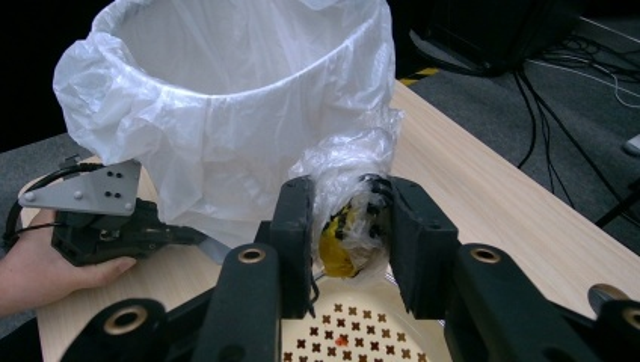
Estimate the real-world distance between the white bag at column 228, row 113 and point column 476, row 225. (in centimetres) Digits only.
34.8

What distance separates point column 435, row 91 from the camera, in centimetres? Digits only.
156.7

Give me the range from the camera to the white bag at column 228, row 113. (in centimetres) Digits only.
19.3

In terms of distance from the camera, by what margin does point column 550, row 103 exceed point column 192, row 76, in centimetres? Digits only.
116.6

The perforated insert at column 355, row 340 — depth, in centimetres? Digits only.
23.8

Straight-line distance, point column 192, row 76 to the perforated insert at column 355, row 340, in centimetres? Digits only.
30.0

